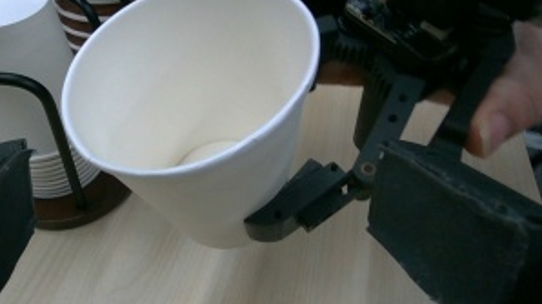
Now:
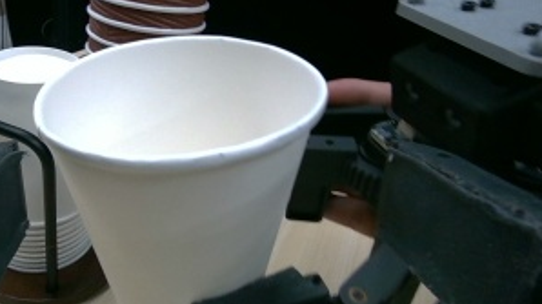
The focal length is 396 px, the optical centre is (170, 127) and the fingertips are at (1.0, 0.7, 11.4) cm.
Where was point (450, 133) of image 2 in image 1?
[421, 1]
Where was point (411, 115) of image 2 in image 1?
out of view
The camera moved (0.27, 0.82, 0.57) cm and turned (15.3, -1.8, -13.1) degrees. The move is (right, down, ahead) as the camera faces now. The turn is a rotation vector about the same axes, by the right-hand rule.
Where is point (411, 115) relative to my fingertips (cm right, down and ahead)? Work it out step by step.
In image 1: out of view, so can't triangulate
Depth by eye ~ 13.9 cm
Right of the camera = (x - centre x) * depth / focal length = (411 - 170) * 13.9 / 396 = 8.5 cm
Down from the camera = (y - centre y) * depth / focal length = (115 - 127) * 13.9 / 396 = -0.4 cm
Offset = (right, down, depth) - fingertips = (8.5, -0.4, 13.9) - (1.0, 0.7, 11.4) = (7.5, -1.1, 2.5) cm
Between the fingers? no
